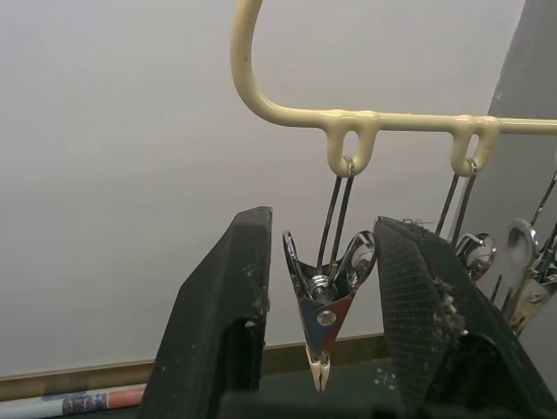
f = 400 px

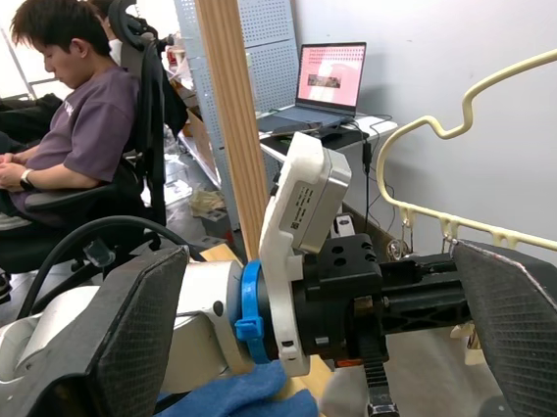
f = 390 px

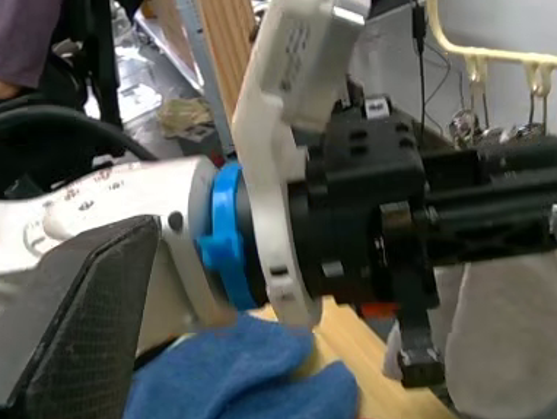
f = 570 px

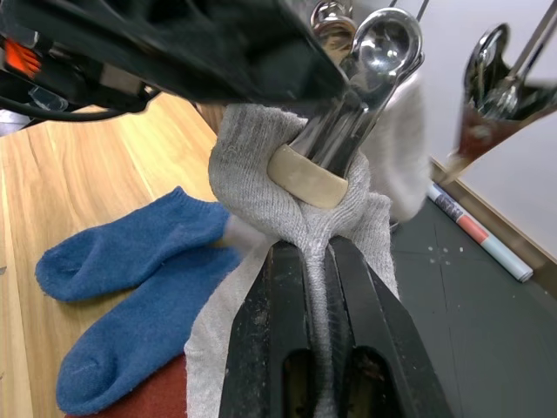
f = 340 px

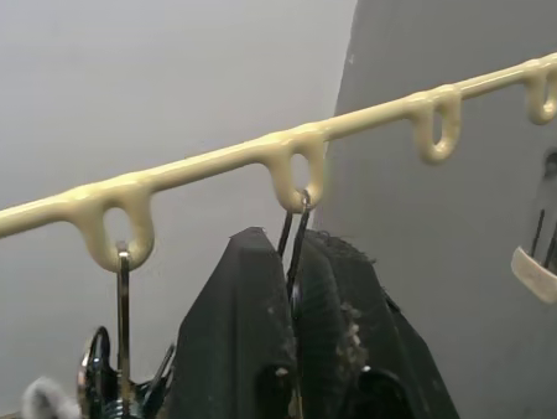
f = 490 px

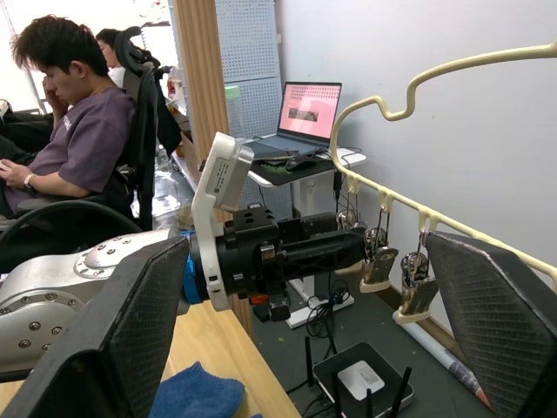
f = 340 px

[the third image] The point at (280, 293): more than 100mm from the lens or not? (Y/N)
Y
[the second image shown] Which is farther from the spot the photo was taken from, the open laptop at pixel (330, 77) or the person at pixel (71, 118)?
The open laptop
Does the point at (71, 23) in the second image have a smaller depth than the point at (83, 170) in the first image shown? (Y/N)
N
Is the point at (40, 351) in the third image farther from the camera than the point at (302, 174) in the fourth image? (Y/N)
N
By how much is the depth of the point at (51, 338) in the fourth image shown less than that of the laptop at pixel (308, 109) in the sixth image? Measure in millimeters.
1137mm
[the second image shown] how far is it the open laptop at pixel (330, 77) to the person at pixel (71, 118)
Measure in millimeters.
About 862mm
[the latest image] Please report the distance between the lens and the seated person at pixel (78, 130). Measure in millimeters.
About 1005mm
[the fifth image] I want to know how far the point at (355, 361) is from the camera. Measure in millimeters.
About 66mm
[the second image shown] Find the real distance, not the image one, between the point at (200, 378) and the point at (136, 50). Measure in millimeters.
About 1301mm
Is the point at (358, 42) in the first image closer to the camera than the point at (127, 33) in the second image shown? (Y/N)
Y
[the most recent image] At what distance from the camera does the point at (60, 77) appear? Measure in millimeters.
About 1041mm
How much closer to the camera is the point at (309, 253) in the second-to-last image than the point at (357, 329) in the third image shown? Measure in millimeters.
346mm
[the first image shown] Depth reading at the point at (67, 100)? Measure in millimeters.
About 505mm
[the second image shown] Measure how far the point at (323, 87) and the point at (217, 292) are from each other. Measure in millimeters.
About 1355mm
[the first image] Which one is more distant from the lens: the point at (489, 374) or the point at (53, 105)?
The point at (53, 105)
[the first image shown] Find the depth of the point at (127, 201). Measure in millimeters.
About 588mm
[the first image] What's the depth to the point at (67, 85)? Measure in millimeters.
About 496mm
